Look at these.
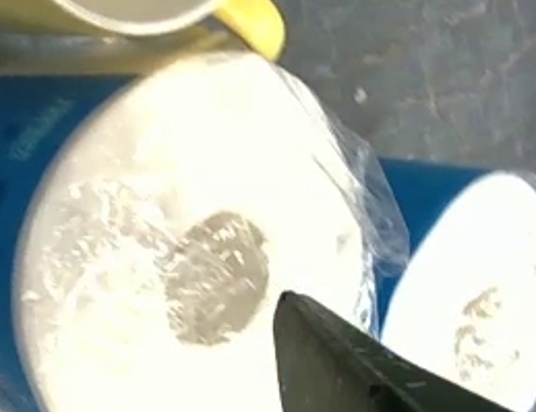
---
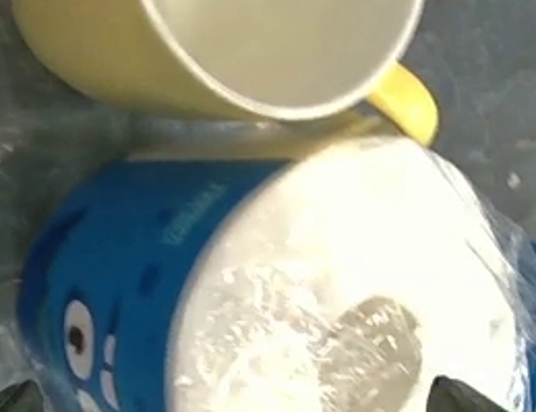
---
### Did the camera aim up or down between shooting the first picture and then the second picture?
up

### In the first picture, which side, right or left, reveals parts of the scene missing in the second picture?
right

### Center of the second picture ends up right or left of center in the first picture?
left

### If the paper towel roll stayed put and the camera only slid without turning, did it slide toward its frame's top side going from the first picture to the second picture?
yes

